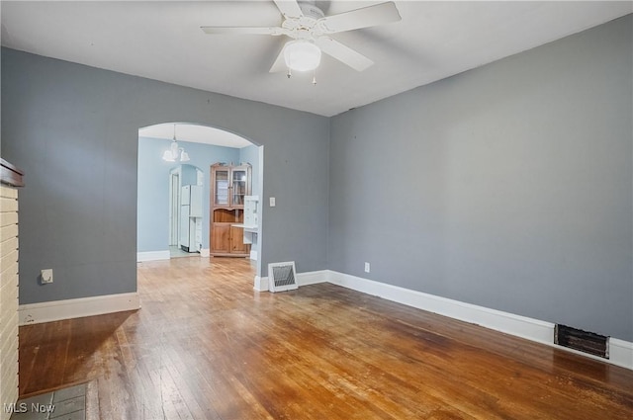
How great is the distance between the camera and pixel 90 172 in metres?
3.43

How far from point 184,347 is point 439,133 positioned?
336 cm

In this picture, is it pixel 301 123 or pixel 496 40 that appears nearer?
pixel 496 40

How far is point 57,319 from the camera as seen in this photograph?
323cm

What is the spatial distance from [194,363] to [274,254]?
2.33 metres

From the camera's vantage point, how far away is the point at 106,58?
3223 millimetres

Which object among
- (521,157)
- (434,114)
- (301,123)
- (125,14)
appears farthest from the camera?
(301,123)

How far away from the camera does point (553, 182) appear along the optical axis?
2.78m

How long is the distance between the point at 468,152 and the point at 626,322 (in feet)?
6.22

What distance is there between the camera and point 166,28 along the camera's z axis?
2.65m

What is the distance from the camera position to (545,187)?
2830 millimetres

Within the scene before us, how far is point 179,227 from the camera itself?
936 centimetres

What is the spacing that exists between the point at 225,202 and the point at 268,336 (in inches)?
203

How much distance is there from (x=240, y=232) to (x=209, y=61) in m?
4.73

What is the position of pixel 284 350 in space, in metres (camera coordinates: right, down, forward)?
(-0.27, 1.16, 2.65)

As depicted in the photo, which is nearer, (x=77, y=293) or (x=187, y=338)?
(x=187, y=338)

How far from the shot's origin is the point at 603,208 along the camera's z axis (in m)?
2.52

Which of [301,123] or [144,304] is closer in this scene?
[144,304]

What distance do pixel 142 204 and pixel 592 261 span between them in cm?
736

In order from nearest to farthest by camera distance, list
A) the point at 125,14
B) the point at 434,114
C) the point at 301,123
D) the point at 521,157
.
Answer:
the point at 125,14 → the point at 521,157 → the point at 434,114 → the point at 301,123

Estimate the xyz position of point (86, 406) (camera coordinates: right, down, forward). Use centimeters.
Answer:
(-133, 114, 185)

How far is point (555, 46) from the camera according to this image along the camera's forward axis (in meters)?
2.78

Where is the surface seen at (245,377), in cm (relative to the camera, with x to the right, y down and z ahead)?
(-49, 116, 222)
